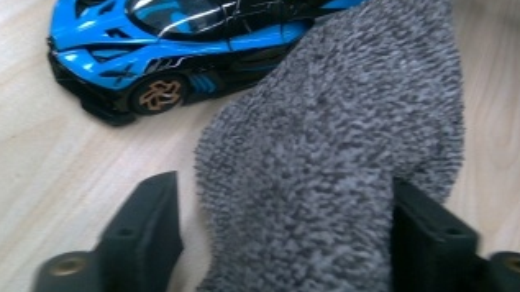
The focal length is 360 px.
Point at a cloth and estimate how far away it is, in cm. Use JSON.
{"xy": [332, 127], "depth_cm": 7.7}
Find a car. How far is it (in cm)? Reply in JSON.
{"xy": [168, 20], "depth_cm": 13.6}
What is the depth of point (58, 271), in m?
0.061
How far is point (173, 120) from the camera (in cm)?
14.5
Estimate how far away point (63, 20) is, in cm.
13.6
